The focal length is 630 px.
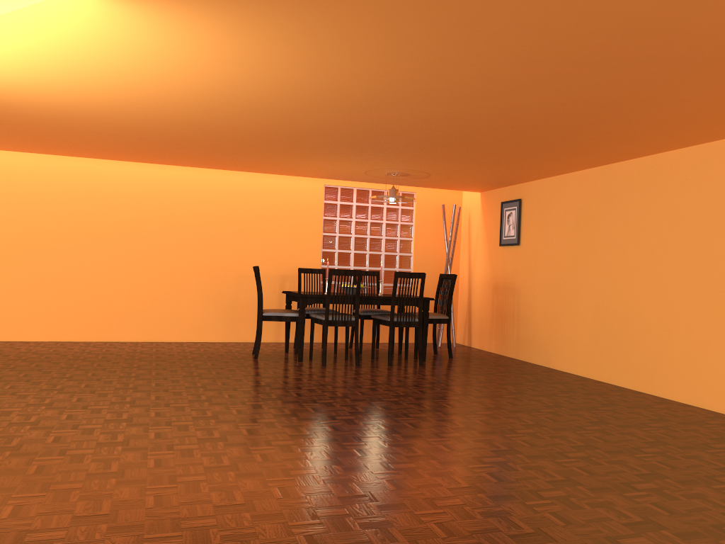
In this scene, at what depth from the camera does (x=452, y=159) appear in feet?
16.4

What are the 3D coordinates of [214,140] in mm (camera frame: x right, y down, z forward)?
(-1096, -975, 4662)

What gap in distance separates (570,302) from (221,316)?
11.2 feet

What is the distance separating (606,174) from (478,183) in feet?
4.98

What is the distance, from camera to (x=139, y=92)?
3.43 metres

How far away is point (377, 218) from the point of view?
703 centimetres

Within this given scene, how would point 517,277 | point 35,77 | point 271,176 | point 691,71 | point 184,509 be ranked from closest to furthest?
point 184,509
point 691,71
point 35,77
point 517,277
point 271,176

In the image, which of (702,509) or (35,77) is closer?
(702,509)

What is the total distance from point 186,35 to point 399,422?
2.12 meters

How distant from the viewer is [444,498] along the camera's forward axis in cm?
221

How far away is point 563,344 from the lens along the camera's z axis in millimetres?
5421

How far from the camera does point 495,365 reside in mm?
5624

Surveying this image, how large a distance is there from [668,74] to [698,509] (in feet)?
5.94

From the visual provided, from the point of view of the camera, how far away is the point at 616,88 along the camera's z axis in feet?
9.87

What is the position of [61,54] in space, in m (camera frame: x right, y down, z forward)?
(-1.37, -0.99, 2.85)

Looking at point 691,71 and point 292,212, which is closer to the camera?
point 691,71

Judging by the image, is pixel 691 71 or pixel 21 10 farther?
pixel 691 71

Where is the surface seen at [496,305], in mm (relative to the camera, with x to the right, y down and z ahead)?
(1391, 349, 6508)

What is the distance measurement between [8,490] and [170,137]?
3.03 meters

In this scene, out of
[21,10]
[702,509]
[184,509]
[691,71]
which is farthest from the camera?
[691,71]

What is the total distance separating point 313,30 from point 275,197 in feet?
14.0

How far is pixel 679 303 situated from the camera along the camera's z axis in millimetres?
4244

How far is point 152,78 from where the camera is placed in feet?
10.4
